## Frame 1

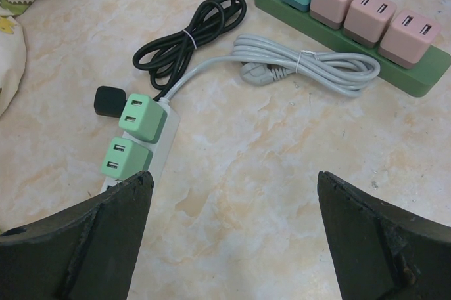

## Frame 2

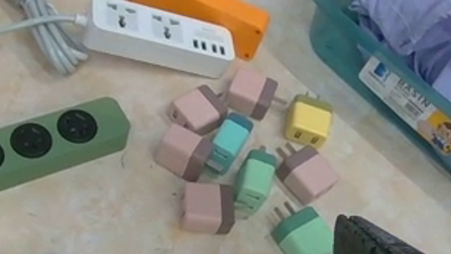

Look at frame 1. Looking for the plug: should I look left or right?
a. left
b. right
b

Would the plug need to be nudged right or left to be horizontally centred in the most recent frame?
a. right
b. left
b

